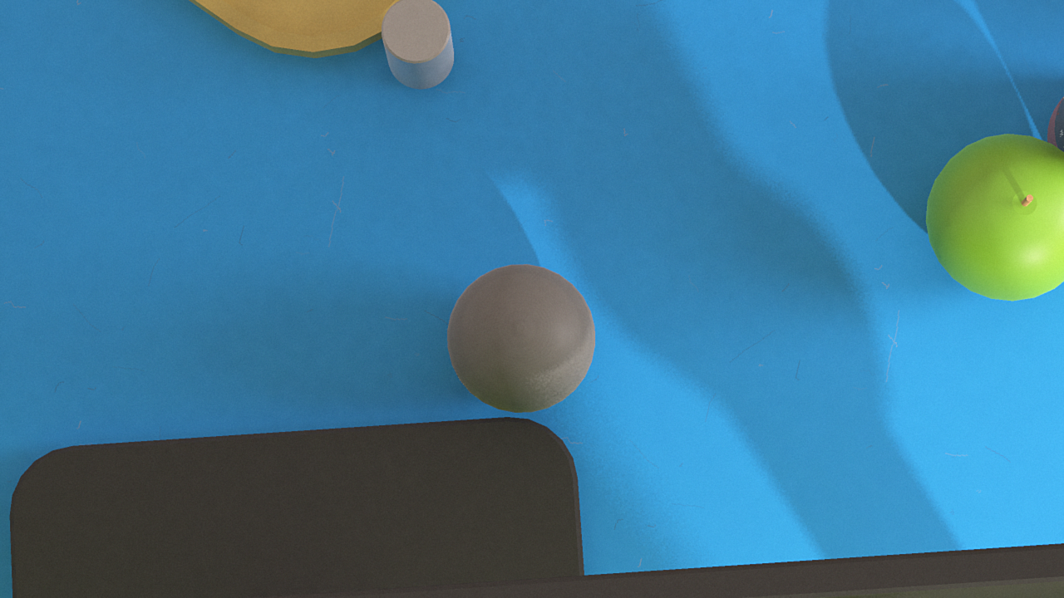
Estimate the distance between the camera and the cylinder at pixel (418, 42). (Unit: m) 0.987
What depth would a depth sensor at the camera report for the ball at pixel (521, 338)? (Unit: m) 0.958
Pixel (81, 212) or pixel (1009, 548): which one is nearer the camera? pixel (1009, 548)
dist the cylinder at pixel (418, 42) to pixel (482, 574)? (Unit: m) 0.205
